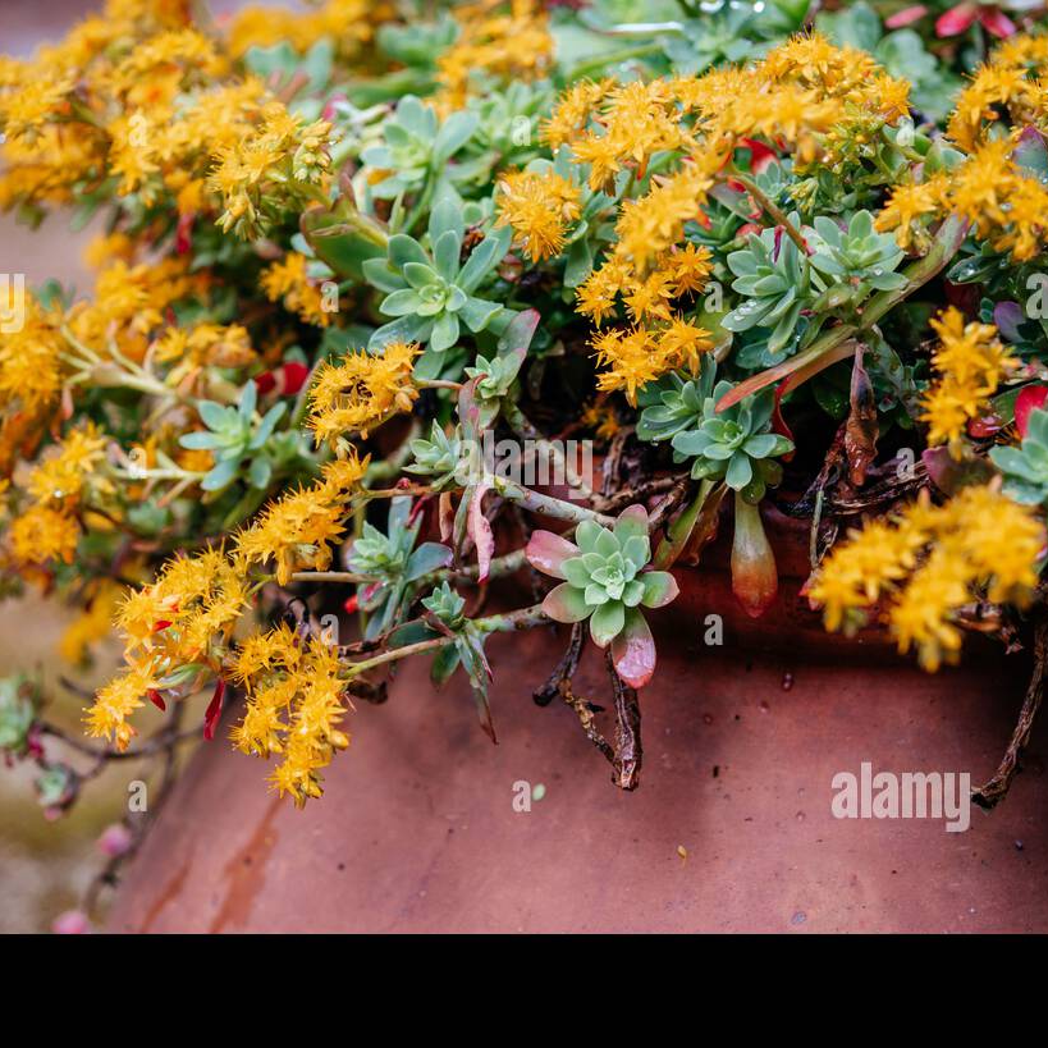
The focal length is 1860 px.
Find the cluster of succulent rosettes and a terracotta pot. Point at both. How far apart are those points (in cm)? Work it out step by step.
Cluster of succulent rosettes: pixel (607, 586), depth ≈ 52.5 cm
Terracotta pot: pixel (691, 808), depth ≈ 56.1 cm
Offset in the image plane ≈ 7.3 cm
Depth offset = 56.1 - 52.5 = 3.6 cm
Total distance = sqrt(offset in the image plane^2 + depth offset^2) = sqrt(7.3^2 + 3.6^2) = 8.1 cm
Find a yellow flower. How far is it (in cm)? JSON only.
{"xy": [939, 581], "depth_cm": 44.5}
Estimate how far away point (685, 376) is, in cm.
56.1
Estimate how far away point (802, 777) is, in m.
0.556
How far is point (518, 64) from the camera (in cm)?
64.5
